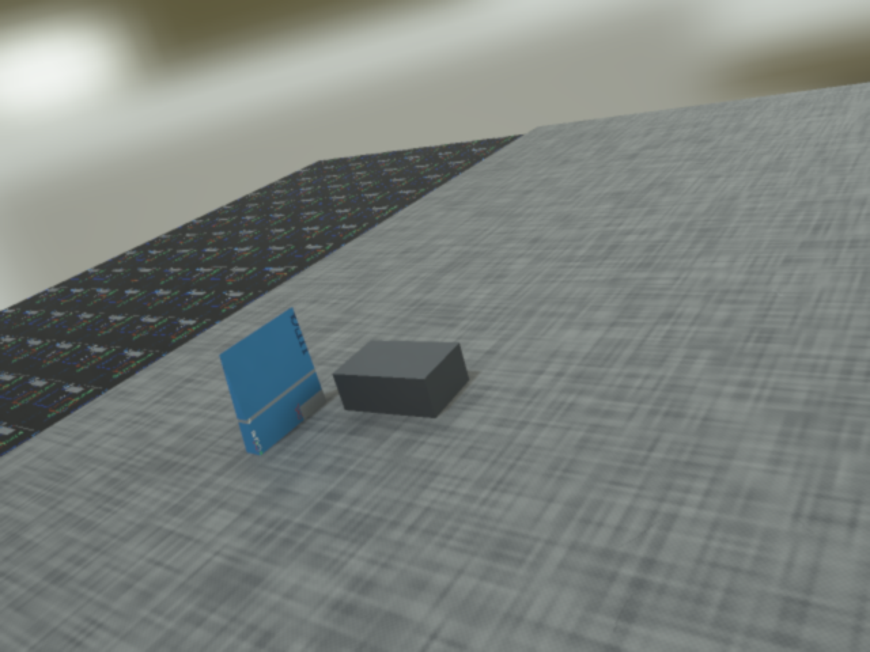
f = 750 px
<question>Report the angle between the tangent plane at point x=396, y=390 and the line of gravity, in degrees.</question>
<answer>About 0°.</answer>
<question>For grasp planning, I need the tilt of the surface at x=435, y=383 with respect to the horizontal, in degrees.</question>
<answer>About 90°.</answer>
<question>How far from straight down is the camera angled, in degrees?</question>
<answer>About 67°.</answer>
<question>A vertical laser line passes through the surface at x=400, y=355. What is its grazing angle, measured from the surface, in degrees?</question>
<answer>About 90°.</answer>
